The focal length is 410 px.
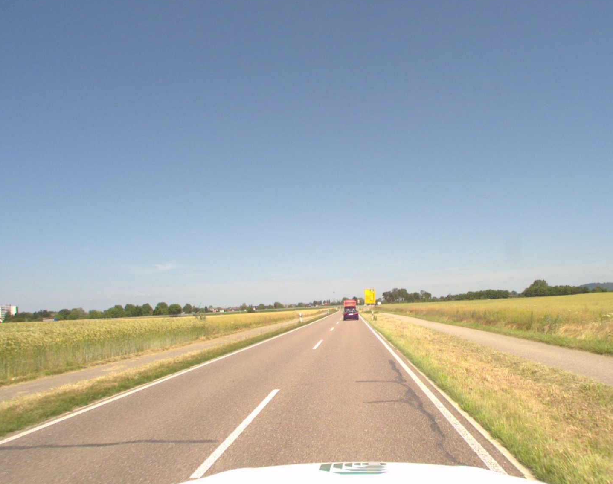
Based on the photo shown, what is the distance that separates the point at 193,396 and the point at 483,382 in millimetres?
5443

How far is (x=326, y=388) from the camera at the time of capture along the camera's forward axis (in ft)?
24.7

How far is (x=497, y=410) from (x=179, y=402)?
16.7 feet

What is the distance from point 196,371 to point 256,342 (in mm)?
9236

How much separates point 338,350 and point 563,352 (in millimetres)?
7424

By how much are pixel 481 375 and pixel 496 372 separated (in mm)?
1379

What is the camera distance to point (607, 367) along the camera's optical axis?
915 centimetres

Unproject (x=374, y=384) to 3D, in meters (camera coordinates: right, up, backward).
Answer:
(1.31, -2.71, -7.61)

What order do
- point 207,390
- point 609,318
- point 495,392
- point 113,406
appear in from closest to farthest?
point 495,392 → point 113,406 → point 207,390 → point 609,318

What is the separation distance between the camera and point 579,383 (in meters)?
7.37

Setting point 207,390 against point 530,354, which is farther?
point 530,354

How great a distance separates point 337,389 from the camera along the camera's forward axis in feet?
24.1

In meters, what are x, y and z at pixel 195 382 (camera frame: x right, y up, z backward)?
(-2.40, -3.00, -8.89)

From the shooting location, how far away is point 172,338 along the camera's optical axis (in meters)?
25.7

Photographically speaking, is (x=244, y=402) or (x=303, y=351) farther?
(x=303, y=351)

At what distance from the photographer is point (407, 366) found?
9.99 meters

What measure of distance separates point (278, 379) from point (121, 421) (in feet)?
11.2

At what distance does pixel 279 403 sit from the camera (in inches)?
251

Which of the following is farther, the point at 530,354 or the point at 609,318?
the point at 609,318

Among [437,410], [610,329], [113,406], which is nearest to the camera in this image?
[437,410]

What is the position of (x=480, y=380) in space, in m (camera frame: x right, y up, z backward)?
(3.45, -2.69, -7.64)

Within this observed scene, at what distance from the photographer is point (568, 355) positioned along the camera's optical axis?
11.6 m

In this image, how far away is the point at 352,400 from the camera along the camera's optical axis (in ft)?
21.2
